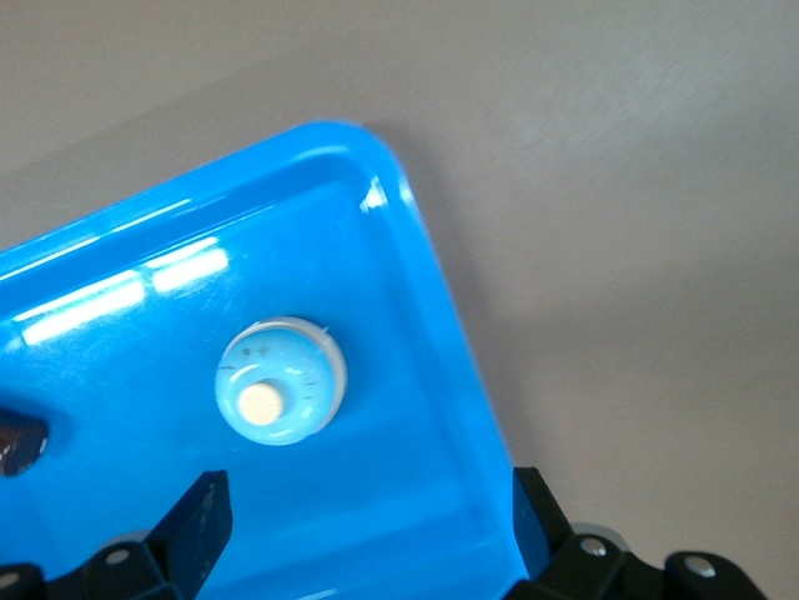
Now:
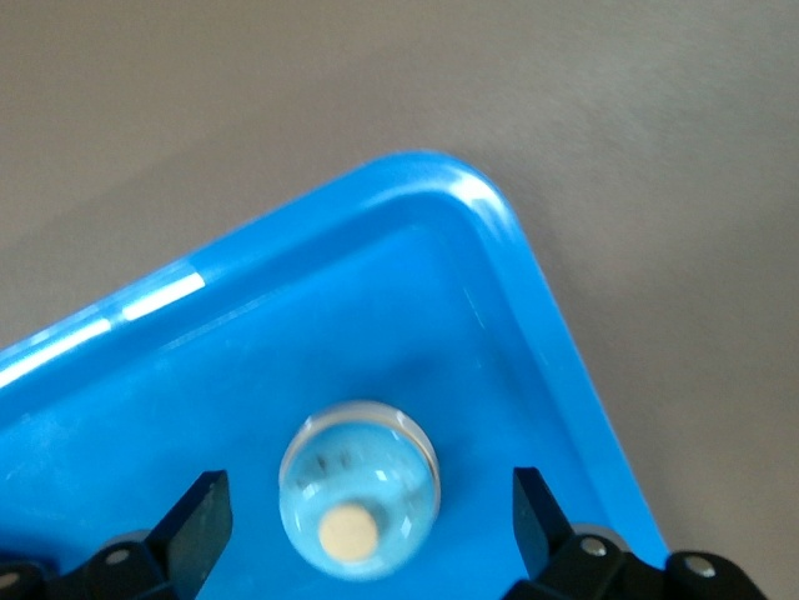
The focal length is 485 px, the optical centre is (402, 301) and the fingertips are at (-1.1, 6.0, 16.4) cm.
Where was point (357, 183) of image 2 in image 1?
[290, 141]
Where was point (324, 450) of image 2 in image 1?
[250, 345]
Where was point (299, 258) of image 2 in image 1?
[245, 197]
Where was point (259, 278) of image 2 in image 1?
[215, 209]
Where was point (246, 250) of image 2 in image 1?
[204, 187]
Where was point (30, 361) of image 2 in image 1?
[32, 261]
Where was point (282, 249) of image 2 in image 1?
[230, 188]
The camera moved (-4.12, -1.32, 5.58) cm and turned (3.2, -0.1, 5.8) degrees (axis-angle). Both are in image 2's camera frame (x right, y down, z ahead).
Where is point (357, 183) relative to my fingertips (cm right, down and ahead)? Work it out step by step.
Match in image 1: (290, 141)
Lens distortion: small
With the camera's turn undone = (290, 141) rotated by (-3.2, 0.1, -5.8) degrees = (279, 182)
Shift in x = 279 − 357 = -78 px
Pixels from centre = 279 − 402 = -123 px
Depth = (focal length × move right − pixels from centre × move ahead) ÷ shift = (485 × (-4.12) − (-123) × 5.58) ÷ (-78) = (-1998.2 − (-686.34)) ÷ (-78) = -1311.86 ÷ (-78) = 16.8 cm
Right of the camera = (x − centre x) × depth ÷ focal length = (357 − 402) × 16.8 ÷ 485 = -1.6 cm
Down from the camera = (y − centre y) × depth ÷ focal length = (183 − 301) × 16.8 ÷ 485 = -4.1 cm
Offset = (right, down, depth) − fingertips = (-1.6, -4.1, 16.8) − (-1.1, 6.0, 16.4) = (-0.5, -10.1, 0.4) cm
Between the fingers? no
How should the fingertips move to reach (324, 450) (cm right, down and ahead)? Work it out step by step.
Match in image 1: (250, 345)
Lens distortion: small
With the camera's turn undone = (250, 345) rotated by (-3.2, 0.1, -5.8) degrees = (256, 388)
Shift in x = 256 − 324 = -68 px
Pixels from centre = 256 − 402 = -146 px
Depth = (focal length × move right − pixels from centre × move ahead) ÷ shift = (485 × (-4.12) − (-146) × 5.58) ÷ (-68) = (-1998.2 − (-814.68)) ÷ (-68) = -1183.52 ÷ (-68) = 17.4 cm
Right of the camera = (x − centre x) × depth ÷ focal length = (324 − 402) × 17.4 ÷ 485 = -2.8 cm
Down from the camera = (y − centre y) × depth ÷ focal length = (450 − 301) × 17.4 ÷ 485 = 5.3 cm
Offset = (right, down, depth) − fingertips = (-2.8, 5.3, 17.4) − (-1.1, 6.0, 16.4) = (-1.7, -0.7, 1.0) cm
Between the fingers? maybe
